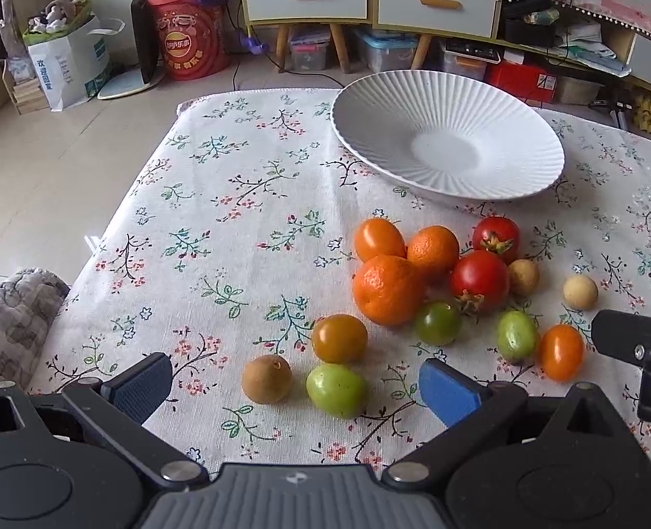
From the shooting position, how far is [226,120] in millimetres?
386

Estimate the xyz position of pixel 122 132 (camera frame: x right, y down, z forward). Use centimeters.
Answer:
(-60.9, -40.6, 101.0)

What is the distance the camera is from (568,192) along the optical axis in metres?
0.310

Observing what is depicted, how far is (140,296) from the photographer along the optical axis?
0.809ft

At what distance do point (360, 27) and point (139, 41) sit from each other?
2.379 feet

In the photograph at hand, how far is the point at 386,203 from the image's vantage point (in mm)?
295

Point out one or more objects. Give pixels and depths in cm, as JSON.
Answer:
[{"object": "red drum", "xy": [191, 40], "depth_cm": 107.5}, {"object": "white ribbed plate", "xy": [505, 175], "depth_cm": 28.7}, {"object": "brown fruit", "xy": [266, 378], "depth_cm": 19.2}]

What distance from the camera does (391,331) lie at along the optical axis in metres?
0.230

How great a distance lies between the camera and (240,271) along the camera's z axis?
261 mm

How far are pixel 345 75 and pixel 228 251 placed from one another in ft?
3.506

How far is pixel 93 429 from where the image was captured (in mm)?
67

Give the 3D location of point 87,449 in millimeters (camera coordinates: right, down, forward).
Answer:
(-44, 35, 56)

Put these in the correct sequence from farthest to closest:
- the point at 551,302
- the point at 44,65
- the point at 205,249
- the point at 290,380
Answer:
1. the point at 44,65
2. the point at 205,249
3. the point at 551,302
4. the point at 290,380

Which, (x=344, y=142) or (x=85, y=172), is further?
(x=85, y=172)

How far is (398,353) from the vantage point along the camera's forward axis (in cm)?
22.1

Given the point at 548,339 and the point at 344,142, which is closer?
the point at 548,339

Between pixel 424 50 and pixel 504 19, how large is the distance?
0.288 metres

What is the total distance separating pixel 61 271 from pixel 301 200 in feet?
2.202
